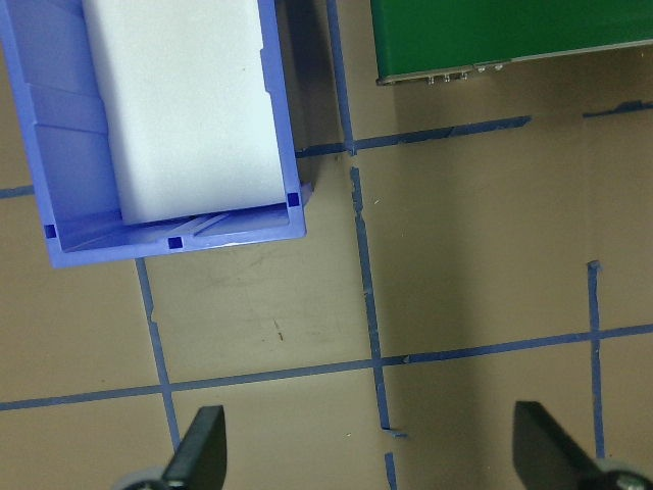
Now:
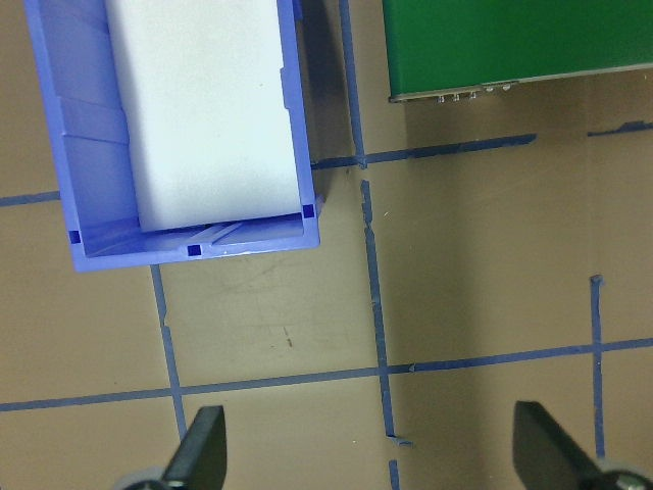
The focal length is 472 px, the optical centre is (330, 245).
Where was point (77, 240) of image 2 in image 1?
[52, 234]
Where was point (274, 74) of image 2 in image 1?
[255, 56]
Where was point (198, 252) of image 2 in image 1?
[179, 245]
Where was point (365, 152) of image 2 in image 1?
[354, 138]
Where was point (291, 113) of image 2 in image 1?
[273, 97]
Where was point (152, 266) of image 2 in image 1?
[136, 260]
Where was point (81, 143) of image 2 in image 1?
[54, 133]
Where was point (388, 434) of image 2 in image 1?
[383, 427]
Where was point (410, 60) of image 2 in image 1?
[398, 40]
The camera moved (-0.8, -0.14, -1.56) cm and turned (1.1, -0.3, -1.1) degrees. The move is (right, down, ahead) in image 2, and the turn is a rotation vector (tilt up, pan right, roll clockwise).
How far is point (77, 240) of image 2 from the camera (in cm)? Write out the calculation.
Match in image 1: (52, 234)
Lens distortion: small
With the camera's turn undone = (52, 234) rotated by (-1.1, 0.3, 1.1) degrees = (56, 238)
Shift in x = 56 - 77 = -21 px
Pixels from centre = 56 - 330 = -274 px
Depth = (focal length × move right - pixels from centre × move ahead) / shift = (472 × (-0.8) - (-274) × (-1.56)) / (-21) = (-377.6 - 427.44) / (-21) = -805.04 / (-21) = 38.3 cm
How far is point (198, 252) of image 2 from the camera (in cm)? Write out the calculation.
Match in image 1: (179, 245)
Lens distortion: small
With the camera's turn undone = (179, 245) rotated by (-1.1, 0.3, 1.1) degrees = (182, 251)
Shift in x = 182 - 198 = -16 px
Pixels from centre = 182 - 330 = -148 px
Depth = (focal length × move right - pixels from centre × move ahead) / shift = (472 × (-0.8) - (-148) × (-1.56)) / (-16) = (-377.6 - 230.88) / (-16) = -608.48 / (-16) = 38.0 cm
